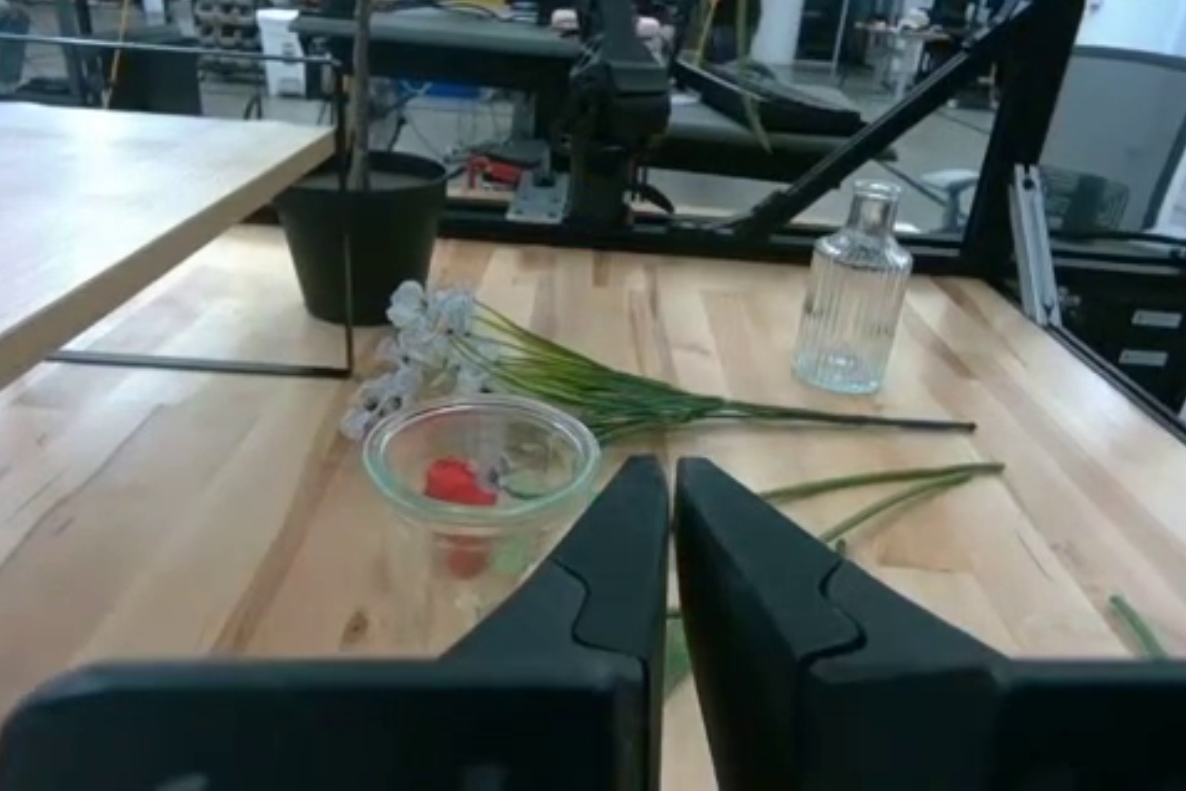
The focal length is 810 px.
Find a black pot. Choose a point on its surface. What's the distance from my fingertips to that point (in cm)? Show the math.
Where the fingertips would meet: pixel (673, 491), depth ~ 11.0 cm
Black pot: pixel (389, 215), depth ~ 51.3 cm
Forward = object depth - fingertip depth = 51.3 - 11.0 = 40.3 cm
Right of the fingertips ~ -14.4 cm
Down from the fingertips ~ -10.5 cm
Distance = sqrt(forward**2 + right**2 + down**2) = sqrt(40.3**2 + (-14.4)**2 + (-10.5)**2) = 44.1 cm
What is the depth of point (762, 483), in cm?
40.4
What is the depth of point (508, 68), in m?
1.020
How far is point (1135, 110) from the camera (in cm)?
206.9
